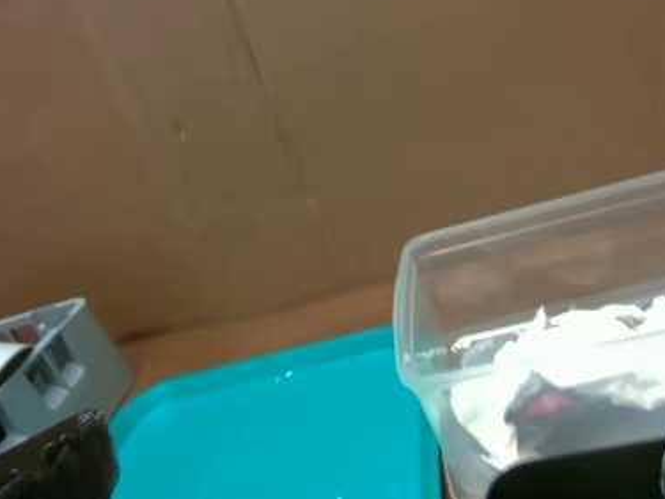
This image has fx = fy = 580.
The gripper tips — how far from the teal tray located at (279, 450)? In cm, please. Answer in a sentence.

The gap from the gripper tips to the teal tray located at (279, 450) is around 37.9 cm.

